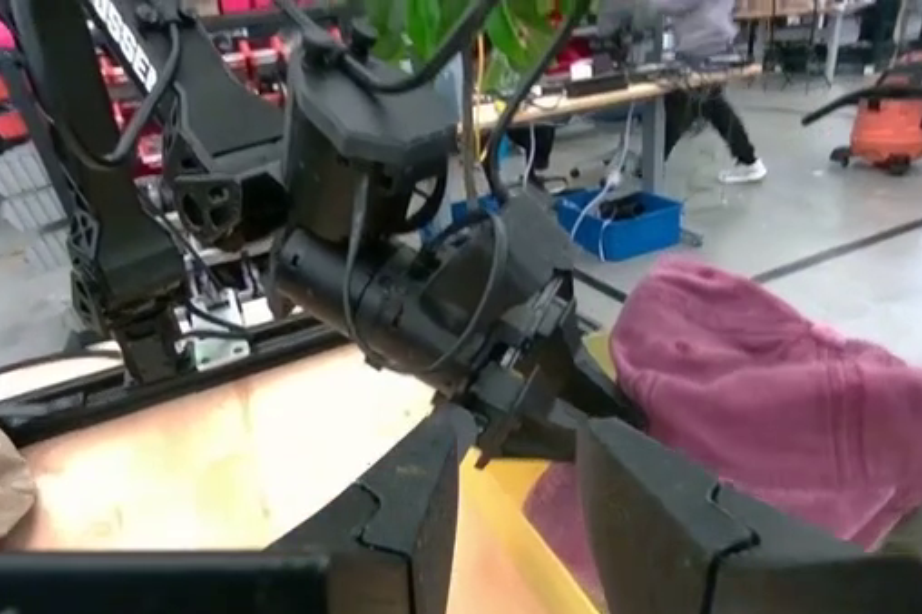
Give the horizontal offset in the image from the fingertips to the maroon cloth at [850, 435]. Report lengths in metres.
right 0.147 m
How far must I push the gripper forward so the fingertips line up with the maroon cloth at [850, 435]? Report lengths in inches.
4.4 in
